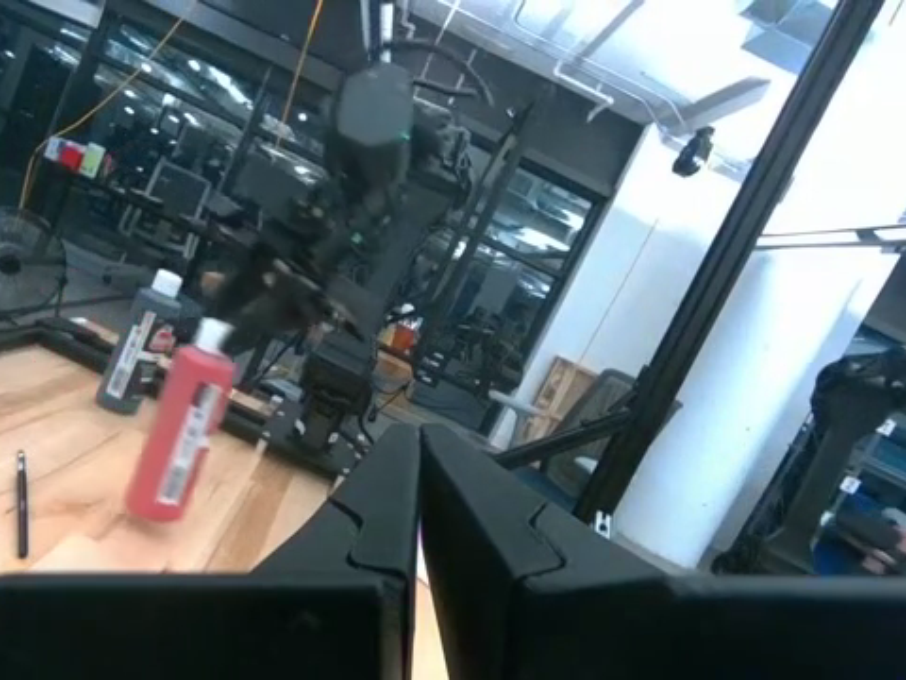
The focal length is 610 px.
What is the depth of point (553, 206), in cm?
425.9
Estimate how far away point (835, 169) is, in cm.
326.4
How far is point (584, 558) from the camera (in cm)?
6.1
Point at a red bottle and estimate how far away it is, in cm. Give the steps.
Position in the image: (193, 397)
Edge pixels: (153, 520), (219, 321)
Size in the image = √((219 - 153)² + (520 - 321)²) = 210 px
Real size ≈ 16.4 cm
Distance from the camera = focal length × real size / size in the image = 610 × 16.4 / 210 = 47.6 cm
